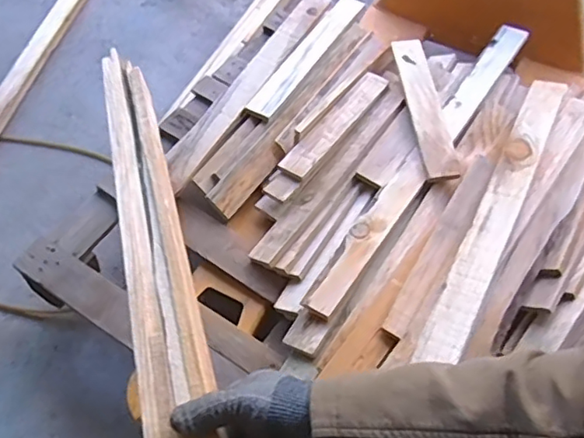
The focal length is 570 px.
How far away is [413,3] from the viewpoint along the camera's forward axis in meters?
1.411

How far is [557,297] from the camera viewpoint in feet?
3.257

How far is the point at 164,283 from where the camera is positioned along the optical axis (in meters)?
0.558

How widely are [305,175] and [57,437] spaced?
697 millimetres

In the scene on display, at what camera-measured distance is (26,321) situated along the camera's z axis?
1144 mm

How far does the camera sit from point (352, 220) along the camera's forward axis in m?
1.076

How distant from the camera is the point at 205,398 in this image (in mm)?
441

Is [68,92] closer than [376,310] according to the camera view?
No

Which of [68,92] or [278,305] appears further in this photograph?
[68,92]

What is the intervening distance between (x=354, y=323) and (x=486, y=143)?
1.536ft

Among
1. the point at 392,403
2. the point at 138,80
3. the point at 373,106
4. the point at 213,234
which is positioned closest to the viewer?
the point at 392,403

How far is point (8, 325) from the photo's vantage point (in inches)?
44.69

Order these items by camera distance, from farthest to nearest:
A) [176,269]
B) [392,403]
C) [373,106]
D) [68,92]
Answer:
[68,92] → [373,106] → [176,269] → [392,403]

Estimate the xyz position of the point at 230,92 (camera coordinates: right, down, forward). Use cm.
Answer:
(-13.2, -26.6, 119.9)

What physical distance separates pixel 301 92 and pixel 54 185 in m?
0.633

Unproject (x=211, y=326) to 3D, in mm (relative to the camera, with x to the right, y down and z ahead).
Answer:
(-144, 192, 991)

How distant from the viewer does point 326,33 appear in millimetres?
1289

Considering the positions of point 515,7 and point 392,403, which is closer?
point 392,403

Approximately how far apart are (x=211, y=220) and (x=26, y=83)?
2.525ft

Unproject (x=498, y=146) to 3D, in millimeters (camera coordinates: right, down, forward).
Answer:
(392, -137, 1133)

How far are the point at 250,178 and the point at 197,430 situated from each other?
29.53 inches

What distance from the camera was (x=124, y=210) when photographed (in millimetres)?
640

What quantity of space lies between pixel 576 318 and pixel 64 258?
2.971 feet
